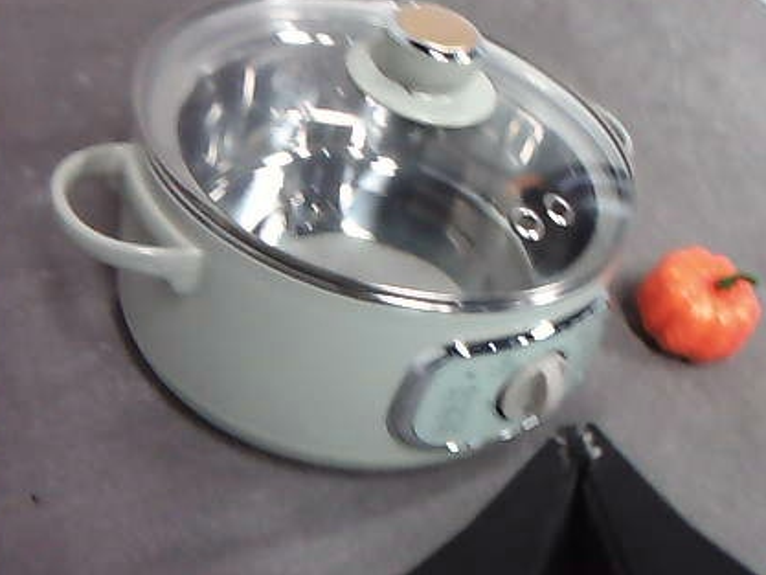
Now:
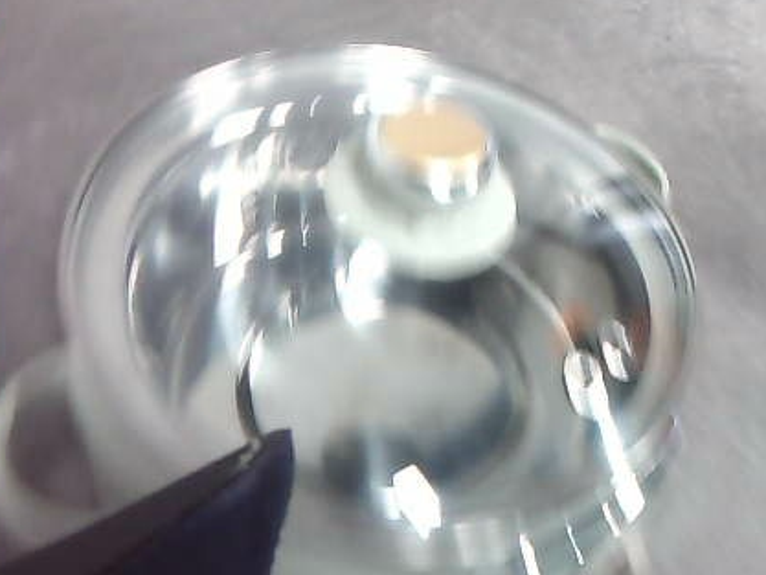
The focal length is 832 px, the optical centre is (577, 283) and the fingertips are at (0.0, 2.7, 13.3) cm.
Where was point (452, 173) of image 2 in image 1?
[448, 49]
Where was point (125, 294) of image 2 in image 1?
[178, 121]
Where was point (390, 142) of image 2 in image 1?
[402, 28]
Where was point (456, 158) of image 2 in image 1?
[450, 45]
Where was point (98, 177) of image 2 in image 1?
[172, 39]
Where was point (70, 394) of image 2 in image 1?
[123, 175]
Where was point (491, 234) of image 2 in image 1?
[472, 111]
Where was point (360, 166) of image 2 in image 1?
[376, 52]
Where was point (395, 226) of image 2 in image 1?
[398, 90]
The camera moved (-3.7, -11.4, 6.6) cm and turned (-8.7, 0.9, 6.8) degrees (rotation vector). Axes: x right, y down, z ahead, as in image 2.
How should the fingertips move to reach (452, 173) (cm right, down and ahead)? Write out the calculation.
Same point in image 1: (448, 49)
Lens distortion: small
With the camera's turn undone = (448, 49) rotated by (8.7, -0.9, -6.8) degrees = (391, -76)
Disparity in y = -76 − 173 = -249 px
Pixels from centre = -76 − 283 = -359 px
Depth = (focal length × move down − pixels from centre × move ahead) / disparity = (832 × (-11.4) − (-359) × 6.6) / (-249) = (-9484.8 − (-2369.4)) / (-249) = -7115.4 / (-249) = 28.6 cm
Right of the camera = (x − centre x) × depth / focal length = (452 − 577) × 28.6 / 832 = -4.3 cm
Down from the camera = (y − centre y) × depth / focal length = (173 − 283) × 28.6 / 832 = -3.8 cm
From the fingertips = (right, down, depth) − fingertips = (-4.3, -3.8, 28.6) − (0.0, 2.7, 13.3) = (-4.3, -6.5, 15.3) cm
If I closed now, would that point be between the fingertips? no
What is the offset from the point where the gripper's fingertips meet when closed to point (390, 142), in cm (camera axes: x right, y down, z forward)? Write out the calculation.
Same point in image 1: (402, 28)
Lens distortion: small
With the camera's turn undone = (402, 28) rotated by (8.7, -0.9, -6.8) degrees = (339, -94)
Disparity in y = -94 − 142 = -236 px
Pixels from centre = -94 − 283 = -377 px
Depth = (focal length × move down − pixels from centre × move ahead) / disparity = (832 × (-11.4) − (-377) × 6.6) / (-236) = (-9484.8 − (-2488.2)) / (-236) = -6996.6 / (-236) = 29.6 cm
Right of the camera = (x − centre x) × depth / focal length = (390 − 577) × 29.6 / 832 = -6.7 cm
Down from the camera = (y − centre y) × depth / focal length = (142 − 283) × 29.6 / 832 = -5.0 cm
From the fingertips = (right, down, depth) − fingertips = (-6.7, -5.0, 29.6) − (0.0, 2.7, 13.3) = (-6.7, -7.7, 16.3) cm
If I closed now, would that point be between the fingertips? no
